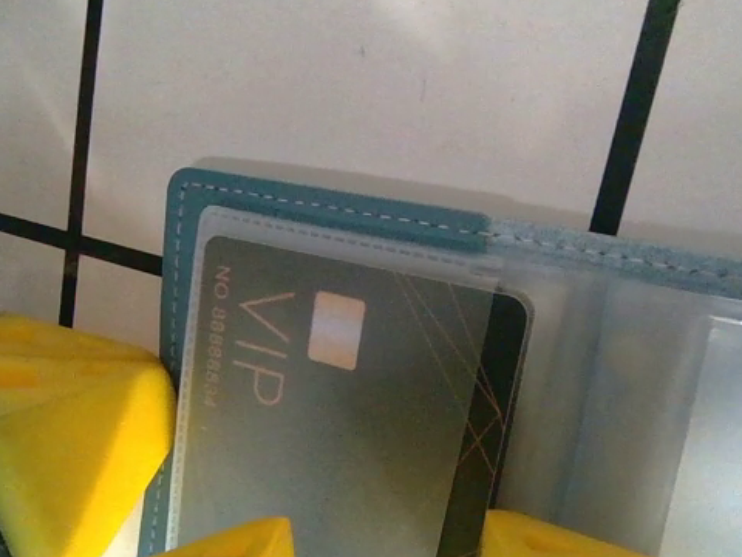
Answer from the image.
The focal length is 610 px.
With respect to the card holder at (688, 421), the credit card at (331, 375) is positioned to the left in the frame.
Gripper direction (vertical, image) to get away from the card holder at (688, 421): down.
